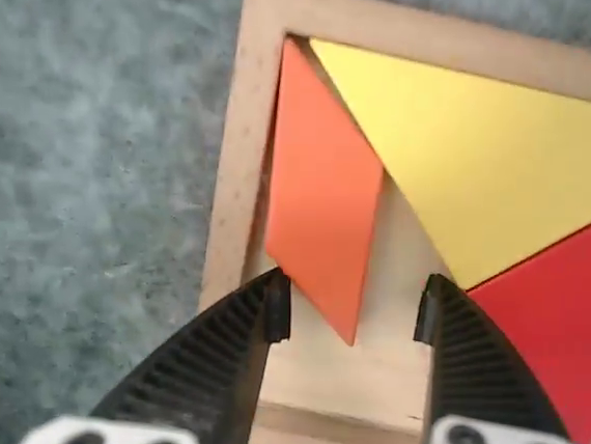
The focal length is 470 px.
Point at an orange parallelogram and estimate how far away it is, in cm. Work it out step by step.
Location: (316, 188)
Edge pixels: (270, 187), (378, 197)
Apparent size = √((378 − 270)² + (197 − 187)²) = 108 px
Physical size ≈ 2.7 cm
Distance from the camera = focal length × physical size / apparent size = 470 × 2.7 / 108 = 11.8 cm
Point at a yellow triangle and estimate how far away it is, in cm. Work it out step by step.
Location: (483, 146)
Edge pixels: (445, 261), (487, 79)
Apparent size = √((487 − 445)² + (261 − 79)²) = 187 px
Physical size ≈ 4.3 cm
Distance from the camera = focal length × physical size / apparent size = 470 × 4.3 / 187 = 10.8 cm
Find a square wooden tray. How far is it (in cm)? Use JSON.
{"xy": [234, 167], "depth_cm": 11.6}
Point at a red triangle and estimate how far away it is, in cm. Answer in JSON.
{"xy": [565, 312], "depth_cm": 11.3}
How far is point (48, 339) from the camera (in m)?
0.134
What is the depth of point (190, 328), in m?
0.097
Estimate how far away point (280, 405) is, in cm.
13.6
